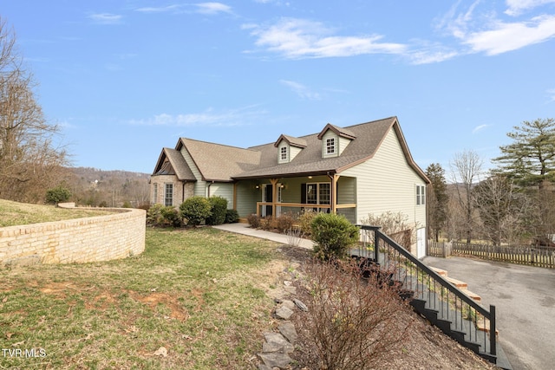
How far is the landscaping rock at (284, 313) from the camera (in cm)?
493.2
